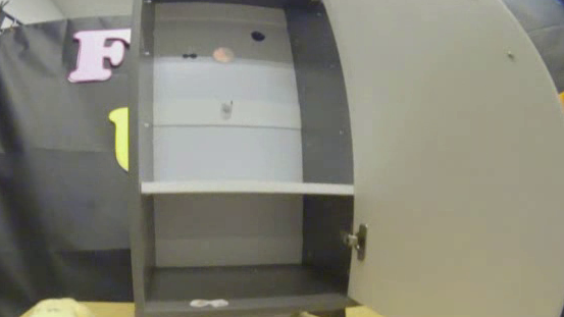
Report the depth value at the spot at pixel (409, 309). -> 38.8 cm
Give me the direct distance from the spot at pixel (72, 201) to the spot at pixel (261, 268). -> 69.1 cm
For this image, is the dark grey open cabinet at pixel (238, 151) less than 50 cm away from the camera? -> no
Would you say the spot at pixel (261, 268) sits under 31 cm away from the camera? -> no
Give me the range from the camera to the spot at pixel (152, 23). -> 76.4 cm
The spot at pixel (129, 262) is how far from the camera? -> 92.7 cm
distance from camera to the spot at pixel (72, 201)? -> 92.2 cm
